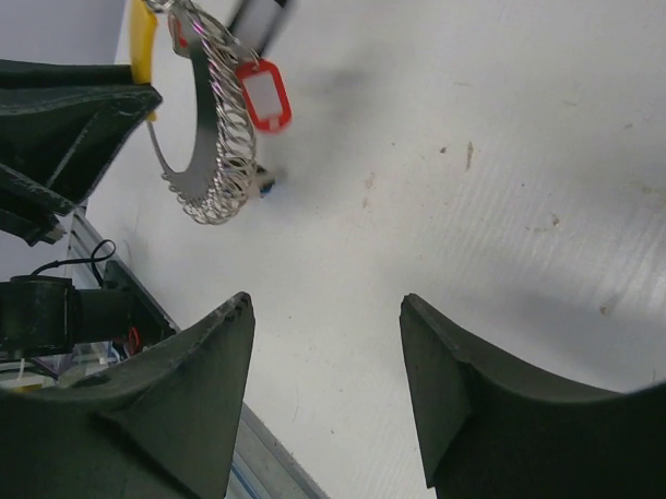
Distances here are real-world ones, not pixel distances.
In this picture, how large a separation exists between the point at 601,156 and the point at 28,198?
266 mm

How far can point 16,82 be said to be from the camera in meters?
0.204

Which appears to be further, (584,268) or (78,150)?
(78,150)

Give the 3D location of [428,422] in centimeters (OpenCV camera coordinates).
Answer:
(2.4, 4.4, 10.7)

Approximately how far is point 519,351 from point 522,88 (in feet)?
0.416

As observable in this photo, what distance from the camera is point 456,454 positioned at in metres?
0.085

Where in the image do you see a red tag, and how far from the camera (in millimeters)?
(264, 96), 198 millimeters

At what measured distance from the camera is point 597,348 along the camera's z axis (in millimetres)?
178

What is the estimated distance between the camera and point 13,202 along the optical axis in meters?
0.206

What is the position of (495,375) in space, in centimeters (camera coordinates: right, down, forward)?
(3.0, 2.3, 7.8)

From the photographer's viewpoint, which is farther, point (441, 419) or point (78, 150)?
point (78, 150)

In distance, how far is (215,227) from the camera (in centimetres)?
39.7

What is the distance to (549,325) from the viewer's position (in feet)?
0.628

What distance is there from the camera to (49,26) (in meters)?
0.611

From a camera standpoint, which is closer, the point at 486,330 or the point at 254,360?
the point at 486,330

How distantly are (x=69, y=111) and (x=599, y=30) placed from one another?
9.77 inches

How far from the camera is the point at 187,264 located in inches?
17.04

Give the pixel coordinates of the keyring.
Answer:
[204, 171]
